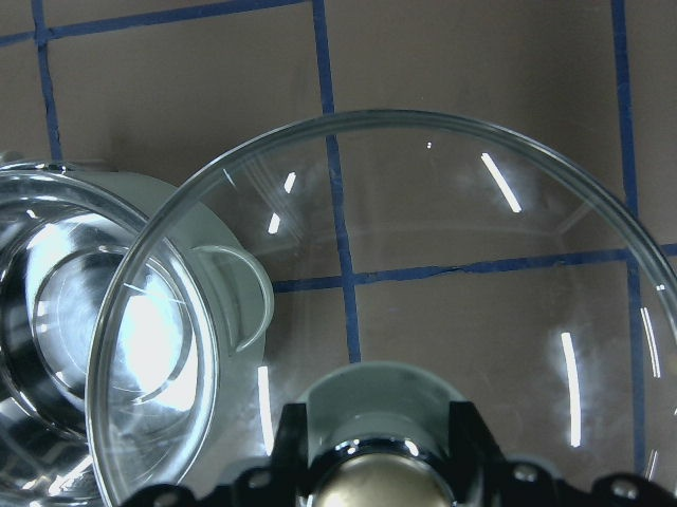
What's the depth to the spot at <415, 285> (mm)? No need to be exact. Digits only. 415
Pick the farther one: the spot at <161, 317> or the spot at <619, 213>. spot at <161, 317>
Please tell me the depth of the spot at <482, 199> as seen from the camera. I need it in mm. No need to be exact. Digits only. 404
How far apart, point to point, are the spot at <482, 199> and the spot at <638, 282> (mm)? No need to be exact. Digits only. 145
